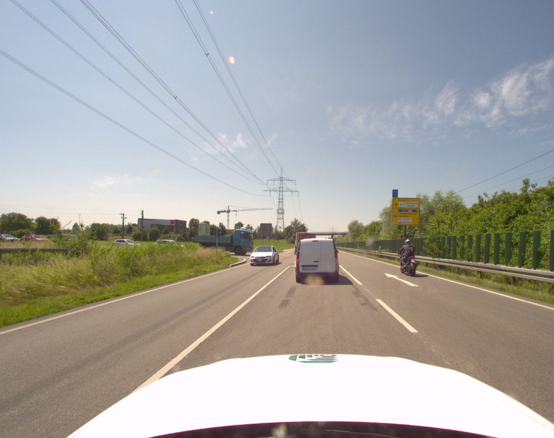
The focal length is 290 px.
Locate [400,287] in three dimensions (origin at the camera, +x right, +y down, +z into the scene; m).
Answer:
(4.30, 2.34, 9.67)

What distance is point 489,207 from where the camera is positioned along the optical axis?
51.5ft

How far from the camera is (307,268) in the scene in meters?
11.3

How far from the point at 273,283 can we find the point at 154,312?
5318 millimetres

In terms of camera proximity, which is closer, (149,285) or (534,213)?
(149,285)

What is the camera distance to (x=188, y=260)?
1978 cm

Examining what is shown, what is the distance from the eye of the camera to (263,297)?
8548 millimetres

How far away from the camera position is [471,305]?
6.53 m

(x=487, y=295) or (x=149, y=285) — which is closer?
(x=487, y=295)

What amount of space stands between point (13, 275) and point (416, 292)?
39.2 feet

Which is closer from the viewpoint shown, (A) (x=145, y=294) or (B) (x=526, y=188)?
(A) (x=145, y=294)

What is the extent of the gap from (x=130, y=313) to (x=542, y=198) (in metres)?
16.6

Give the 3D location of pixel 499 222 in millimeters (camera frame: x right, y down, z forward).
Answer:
(11725, 180, 14346)

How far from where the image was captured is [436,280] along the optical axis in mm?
11135

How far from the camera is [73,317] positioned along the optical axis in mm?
6843

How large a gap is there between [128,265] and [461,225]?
19.8m

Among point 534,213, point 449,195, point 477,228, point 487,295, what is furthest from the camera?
point 449,195

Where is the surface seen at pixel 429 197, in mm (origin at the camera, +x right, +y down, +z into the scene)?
(14243, -1932, 26143)

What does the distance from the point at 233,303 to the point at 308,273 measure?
418cm

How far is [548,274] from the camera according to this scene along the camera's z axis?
290 inches

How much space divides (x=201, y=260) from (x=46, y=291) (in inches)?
528

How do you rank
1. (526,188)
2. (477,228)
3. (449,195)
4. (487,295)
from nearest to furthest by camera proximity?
(487,295), (526,188), (477,228), (449,195)

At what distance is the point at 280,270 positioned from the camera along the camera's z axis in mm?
17202
